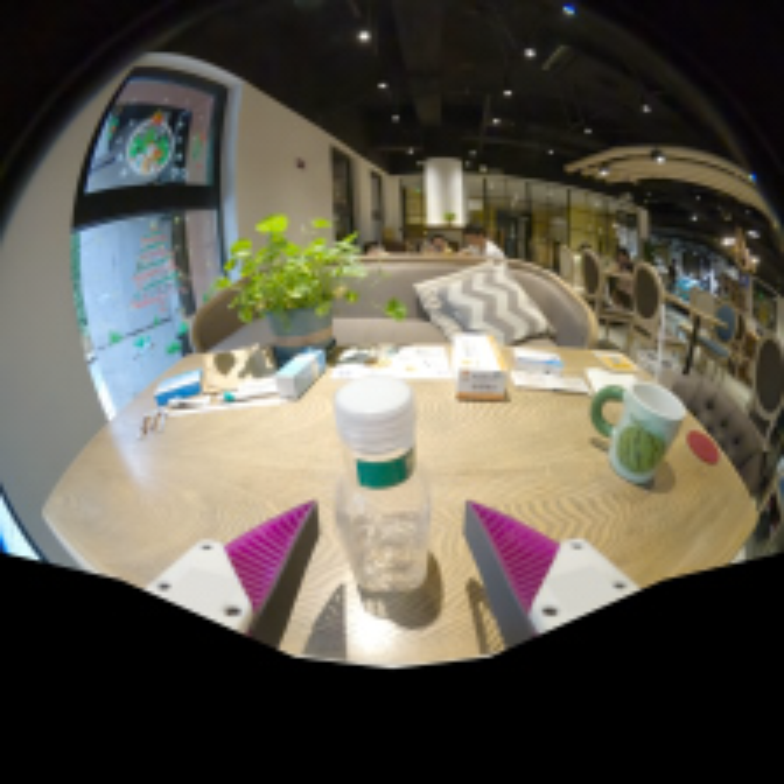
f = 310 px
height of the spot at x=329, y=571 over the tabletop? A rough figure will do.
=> 0 mm
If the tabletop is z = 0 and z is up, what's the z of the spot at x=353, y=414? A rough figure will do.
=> 159 mm
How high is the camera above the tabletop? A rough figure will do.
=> 235 mm
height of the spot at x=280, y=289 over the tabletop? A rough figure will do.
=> 157 mm
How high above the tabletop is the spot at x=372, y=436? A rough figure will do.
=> 149 mm
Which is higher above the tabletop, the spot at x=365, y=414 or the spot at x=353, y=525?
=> the spot at x=365, y=414
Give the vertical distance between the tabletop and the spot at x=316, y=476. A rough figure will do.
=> 0 mm
